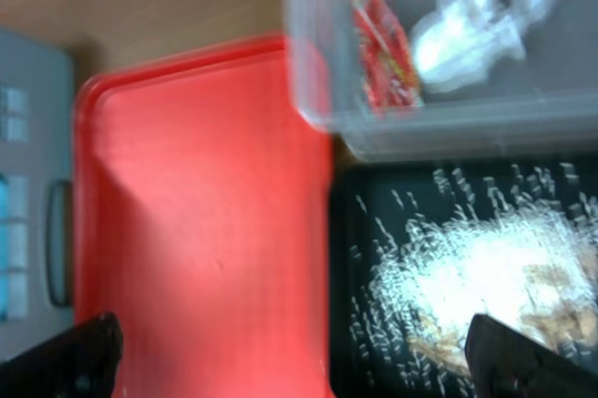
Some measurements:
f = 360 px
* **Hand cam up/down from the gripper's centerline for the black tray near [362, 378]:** down
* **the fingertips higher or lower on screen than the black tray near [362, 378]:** higher
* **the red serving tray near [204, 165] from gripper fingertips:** 28.9 centimeters
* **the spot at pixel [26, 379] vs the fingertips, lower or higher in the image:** lower
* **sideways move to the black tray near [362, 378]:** 5.5 centimeters right
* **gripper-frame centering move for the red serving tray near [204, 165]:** 9.1 centimeters left and 4.9 centimeters down
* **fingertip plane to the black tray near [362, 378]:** 13.5 centimeters
